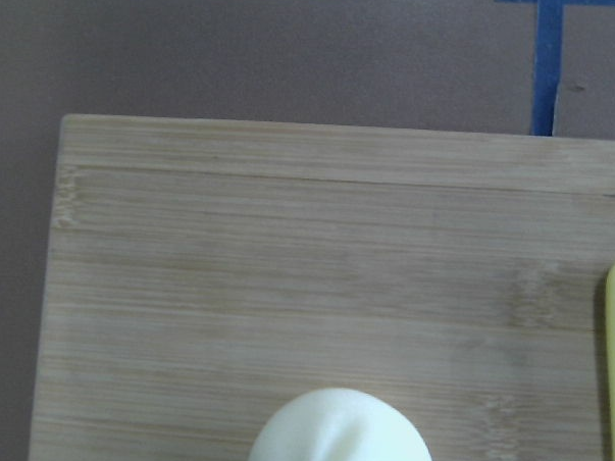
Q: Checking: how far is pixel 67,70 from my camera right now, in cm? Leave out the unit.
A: 18.7
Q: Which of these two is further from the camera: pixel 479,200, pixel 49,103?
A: pixel 49,103
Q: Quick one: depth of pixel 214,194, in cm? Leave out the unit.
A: 16.4
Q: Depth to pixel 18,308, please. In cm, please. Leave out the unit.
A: 18.1
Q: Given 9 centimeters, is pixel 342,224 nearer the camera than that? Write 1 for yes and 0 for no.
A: 0
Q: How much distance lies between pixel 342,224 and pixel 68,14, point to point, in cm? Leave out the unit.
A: 13.8
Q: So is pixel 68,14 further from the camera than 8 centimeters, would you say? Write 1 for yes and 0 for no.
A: 1
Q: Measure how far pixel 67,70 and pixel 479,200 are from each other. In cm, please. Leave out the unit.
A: 16.4
